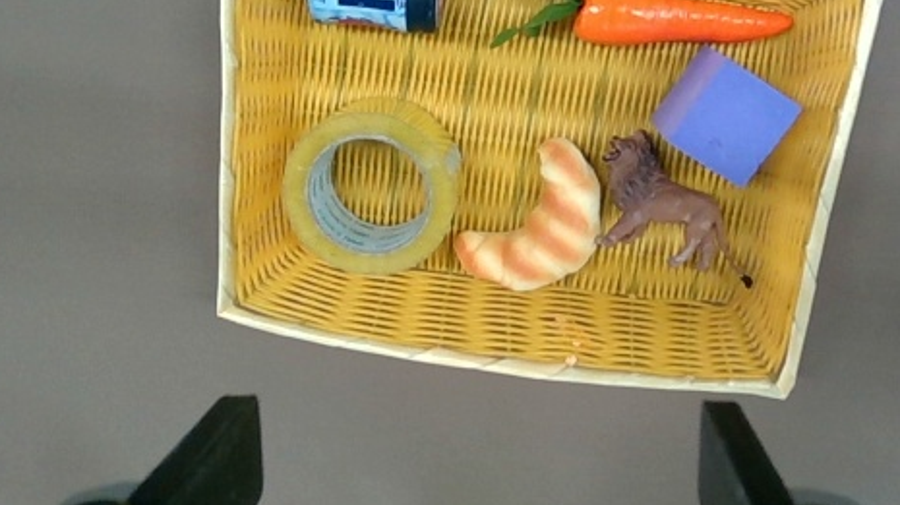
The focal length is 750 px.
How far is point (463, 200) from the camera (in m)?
0.532
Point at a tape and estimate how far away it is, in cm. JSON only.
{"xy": [345, 240], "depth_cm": 49.4}
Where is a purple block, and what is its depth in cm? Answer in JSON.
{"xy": [722, 115], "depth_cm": 45.9}
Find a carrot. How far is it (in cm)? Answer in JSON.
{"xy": [616, 12], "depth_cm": 46.5}
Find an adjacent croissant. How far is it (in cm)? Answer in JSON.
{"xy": [552, 248], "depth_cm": 50.4}
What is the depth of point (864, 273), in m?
0.535
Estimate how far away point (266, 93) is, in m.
0.490
